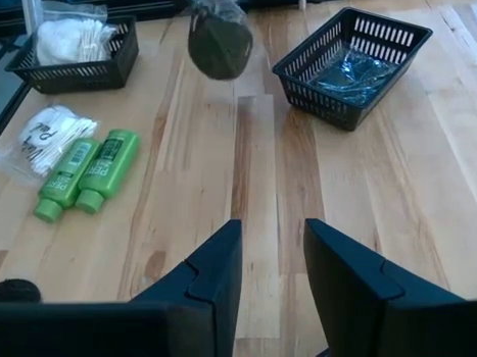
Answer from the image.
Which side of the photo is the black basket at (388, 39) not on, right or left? left
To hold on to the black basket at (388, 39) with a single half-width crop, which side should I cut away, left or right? left
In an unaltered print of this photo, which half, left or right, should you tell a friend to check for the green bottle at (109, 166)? left
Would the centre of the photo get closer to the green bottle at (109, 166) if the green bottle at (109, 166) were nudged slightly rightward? yes
